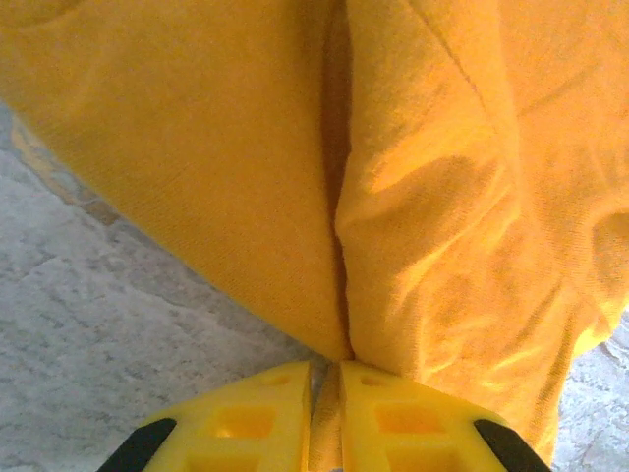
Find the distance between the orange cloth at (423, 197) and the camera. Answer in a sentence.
It's roughly 8 cm from the lens.
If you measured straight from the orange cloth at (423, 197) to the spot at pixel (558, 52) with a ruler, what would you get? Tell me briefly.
About 5 cm.
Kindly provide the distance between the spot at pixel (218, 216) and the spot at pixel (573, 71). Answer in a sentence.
My estimate is 9 cm.
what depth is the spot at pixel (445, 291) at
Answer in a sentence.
The camera is 9 cm from the spot at pixel (445, 291).
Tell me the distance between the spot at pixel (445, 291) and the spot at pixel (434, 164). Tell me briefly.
Somewhere around 3 cm.
